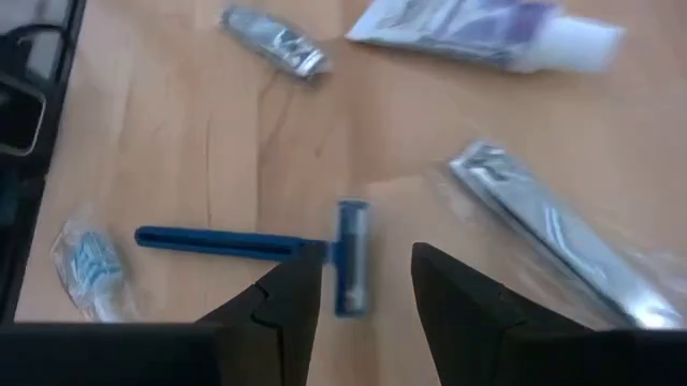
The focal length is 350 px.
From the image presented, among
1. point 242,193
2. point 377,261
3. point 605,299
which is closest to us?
point 605,299

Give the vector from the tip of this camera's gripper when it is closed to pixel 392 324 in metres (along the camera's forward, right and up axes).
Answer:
(0.015, 0.008, -0.028)

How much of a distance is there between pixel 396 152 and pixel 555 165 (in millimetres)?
57

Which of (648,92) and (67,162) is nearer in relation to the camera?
(648,92)

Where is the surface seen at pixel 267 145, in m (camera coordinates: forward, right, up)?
(0.164, -0.034, 0.023)

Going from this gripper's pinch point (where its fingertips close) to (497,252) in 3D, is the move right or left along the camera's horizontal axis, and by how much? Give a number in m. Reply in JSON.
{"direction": "right", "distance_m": 0.043}

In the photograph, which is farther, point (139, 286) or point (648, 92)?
point (139, 286)

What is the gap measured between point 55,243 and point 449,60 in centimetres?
22.4

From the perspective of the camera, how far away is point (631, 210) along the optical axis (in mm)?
111

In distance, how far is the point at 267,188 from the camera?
157 mm

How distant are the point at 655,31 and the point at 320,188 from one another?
0.136m

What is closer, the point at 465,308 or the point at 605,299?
the point at 465,308

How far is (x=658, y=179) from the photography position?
111mm

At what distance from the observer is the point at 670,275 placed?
0.103 m

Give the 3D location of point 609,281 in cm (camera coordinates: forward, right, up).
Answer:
(10.2, 7.9, -2.6)

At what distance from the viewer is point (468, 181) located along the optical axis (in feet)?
0.401

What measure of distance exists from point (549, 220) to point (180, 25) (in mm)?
224

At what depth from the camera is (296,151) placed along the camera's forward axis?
0.158 meters

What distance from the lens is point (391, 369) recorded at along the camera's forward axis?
0.120 meters

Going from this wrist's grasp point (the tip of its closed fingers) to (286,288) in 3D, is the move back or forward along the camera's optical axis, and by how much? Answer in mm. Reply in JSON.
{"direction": "back", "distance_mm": 37}

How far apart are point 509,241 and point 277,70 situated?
132 mm

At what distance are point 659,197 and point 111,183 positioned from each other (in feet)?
0.793

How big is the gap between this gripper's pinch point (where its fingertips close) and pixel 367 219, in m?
0.030

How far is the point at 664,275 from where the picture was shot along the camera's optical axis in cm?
10.4

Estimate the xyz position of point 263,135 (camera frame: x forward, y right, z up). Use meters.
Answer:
(0.166, -0.037, 0.028)

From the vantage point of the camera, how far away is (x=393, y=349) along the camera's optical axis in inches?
4.78

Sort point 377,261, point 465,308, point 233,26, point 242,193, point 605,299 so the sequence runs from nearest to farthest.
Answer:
1. point 465,308
2. point 605,299
3. point 377,261
4. point 242,193
5. point 233,26
